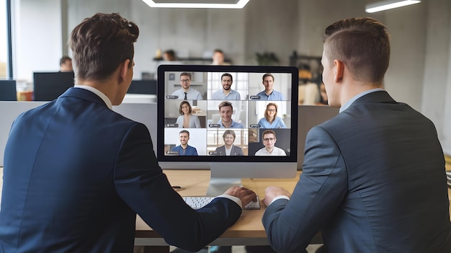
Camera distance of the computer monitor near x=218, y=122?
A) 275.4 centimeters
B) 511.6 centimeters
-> A
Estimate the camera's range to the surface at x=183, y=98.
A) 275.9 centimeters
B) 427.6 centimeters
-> A
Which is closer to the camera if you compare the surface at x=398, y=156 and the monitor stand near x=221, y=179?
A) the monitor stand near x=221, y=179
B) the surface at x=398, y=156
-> B
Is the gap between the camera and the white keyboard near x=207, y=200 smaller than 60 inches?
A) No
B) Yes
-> A
